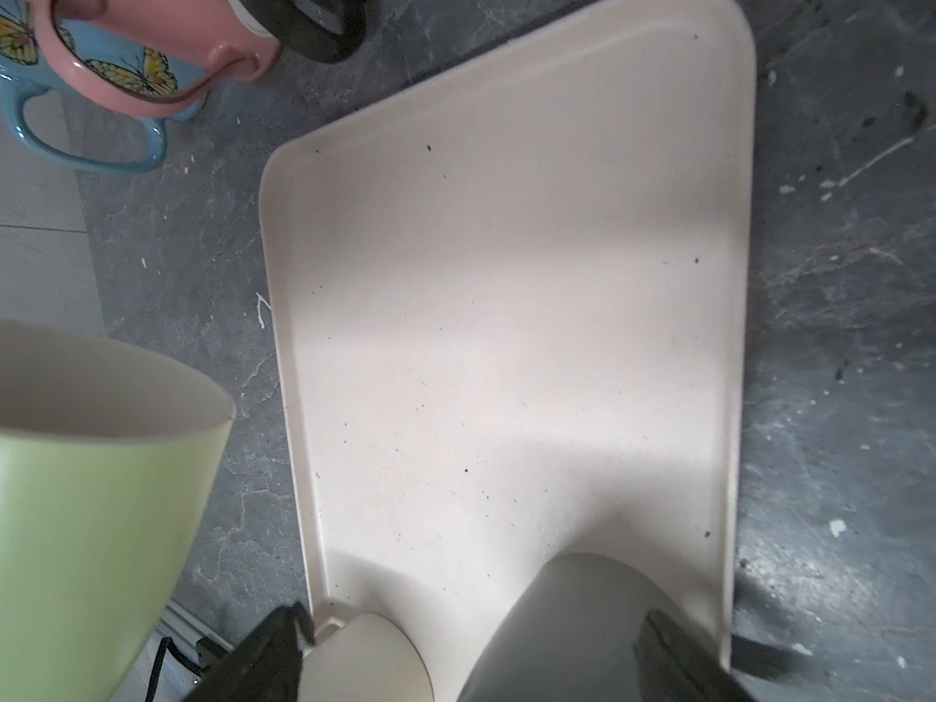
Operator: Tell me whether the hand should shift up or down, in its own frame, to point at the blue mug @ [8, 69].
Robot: You'd move up.
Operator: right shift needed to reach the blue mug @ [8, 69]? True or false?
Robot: False.
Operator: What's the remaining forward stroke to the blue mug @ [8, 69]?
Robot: The blue mug @ [8, 69]: 23.7 centimetres.
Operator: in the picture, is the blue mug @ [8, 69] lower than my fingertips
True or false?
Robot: False.
